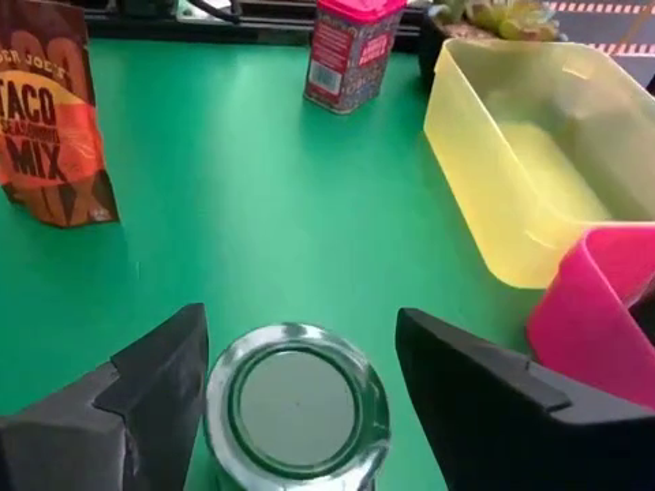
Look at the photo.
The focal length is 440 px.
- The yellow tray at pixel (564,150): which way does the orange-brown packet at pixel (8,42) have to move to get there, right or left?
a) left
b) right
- b
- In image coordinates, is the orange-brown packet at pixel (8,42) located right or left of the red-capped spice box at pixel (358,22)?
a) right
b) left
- b
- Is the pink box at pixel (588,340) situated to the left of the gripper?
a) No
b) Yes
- a
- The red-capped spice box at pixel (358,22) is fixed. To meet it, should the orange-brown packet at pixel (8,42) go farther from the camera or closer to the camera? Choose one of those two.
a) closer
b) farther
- b
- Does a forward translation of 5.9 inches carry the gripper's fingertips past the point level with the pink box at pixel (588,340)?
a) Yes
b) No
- a
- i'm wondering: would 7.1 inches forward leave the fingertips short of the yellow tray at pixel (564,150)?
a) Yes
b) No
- a
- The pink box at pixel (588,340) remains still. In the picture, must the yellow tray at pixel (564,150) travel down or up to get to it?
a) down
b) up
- a
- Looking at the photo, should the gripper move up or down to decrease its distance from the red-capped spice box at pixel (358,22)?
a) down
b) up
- b
